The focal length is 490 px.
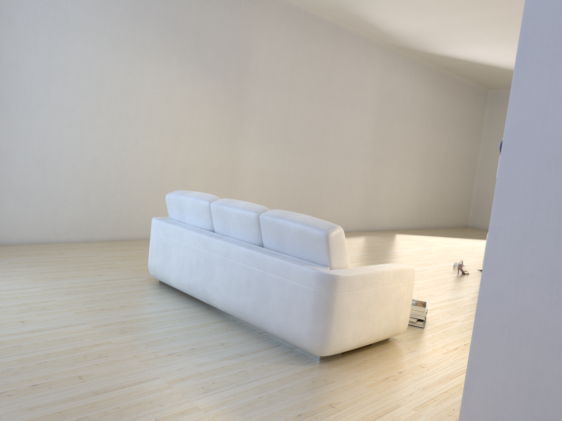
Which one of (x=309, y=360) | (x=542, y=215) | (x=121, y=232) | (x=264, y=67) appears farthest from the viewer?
(x=264, y=67)

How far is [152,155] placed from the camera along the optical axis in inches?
241

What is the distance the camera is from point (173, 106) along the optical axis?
622cm

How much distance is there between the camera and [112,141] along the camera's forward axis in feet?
18.8

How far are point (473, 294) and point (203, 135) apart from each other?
391 centimetres

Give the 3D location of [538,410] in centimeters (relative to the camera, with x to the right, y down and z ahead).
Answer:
(107, 84, 203)

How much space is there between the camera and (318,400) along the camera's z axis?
2.49 meters

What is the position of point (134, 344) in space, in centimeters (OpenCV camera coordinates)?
(-88, 81, 293)

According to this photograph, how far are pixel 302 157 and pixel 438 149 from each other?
4.52 m

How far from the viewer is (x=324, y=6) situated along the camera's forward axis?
740 cm

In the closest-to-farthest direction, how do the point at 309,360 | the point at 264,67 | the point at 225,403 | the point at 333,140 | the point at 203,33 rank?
the point at 225,403 < the point at 309,360 < the point at 203,33 < the point at 264,67 < the point at 333,140

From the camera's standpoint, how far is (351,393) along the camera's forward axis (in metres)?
2.61

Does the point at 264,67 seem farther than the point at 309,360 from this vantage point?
Yes

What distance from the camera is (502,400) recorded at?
6.99 ft

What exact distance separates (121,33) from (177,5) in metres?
0.87

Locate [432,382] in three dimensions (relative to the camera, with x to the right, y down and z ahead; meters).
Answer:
(0.89, 1.02, 2.86)

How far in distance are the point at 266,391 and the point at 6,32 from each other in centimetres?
440

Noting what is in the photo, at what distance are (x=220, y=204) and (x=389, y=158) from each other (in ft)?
22.1

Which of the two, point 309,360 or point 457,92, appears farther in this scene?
point 457,92

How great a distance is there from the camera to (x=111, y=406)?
2215 millimetres

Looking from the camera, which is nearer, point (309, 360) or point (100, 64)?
point (309, 360)

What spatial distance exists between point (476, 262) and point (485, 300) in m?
5.60

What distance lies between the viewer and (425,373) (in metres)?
2.99
